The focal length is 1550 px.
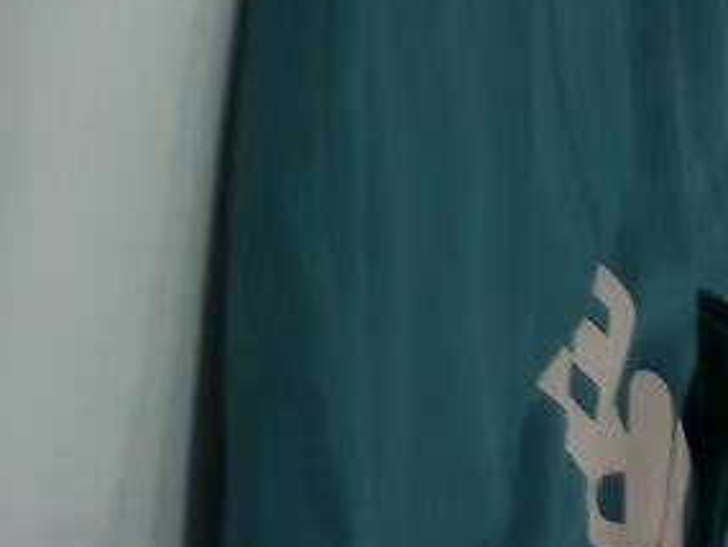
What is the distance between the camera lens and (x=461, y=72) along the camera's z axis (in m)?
0.272

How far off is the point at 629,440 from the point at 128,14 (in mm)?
262

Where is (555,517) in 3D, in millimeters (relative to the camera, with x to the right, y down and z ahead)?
(41, 52, 340)

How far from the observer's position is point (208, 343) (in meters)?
0.199

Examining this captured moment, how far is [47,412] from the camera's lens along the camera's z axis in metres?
0.163

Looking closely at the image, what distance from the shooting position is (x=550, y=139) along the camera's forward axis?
33.4cm

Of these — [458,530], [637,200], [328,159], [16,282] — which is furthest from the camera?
[637,200]

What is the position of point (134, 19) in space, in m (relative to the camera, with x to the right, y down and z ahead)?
(-0.027, -0.030, 0.180)

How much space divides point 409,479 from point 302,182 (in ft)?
0.212

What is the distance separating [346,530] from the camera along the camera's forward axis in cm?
21.6

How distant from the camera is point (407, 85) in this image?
240mm

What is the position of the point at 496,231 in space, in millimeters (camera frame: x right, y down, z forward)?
(24, -8, 295)

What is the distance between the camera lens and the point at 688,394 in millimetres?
467

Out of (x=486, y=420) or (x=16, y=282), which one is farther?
(x=486, y=420)

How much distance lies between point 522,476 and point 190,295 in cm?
13.7

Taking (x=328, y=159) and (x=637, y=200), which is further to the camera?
(x=637, y=200)

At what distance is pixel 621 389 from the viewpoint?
0.402 meters

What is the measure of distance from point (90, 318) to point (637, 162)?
26.8 centimetres

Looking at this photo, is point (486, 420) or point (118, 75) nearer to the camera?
point (118, 75)

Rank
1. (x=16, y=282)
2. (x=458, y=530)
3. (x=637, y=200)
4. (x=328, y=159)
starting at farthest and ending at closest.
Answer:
(x=637, y=200) → (x=458, y=530) → (x=328, y=159) → (x=16, y=282)

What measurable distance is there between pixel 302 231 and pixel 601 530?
212mm

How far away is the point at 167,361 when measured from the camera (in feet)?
0.619

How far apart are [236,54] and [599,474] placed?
21.6 cm
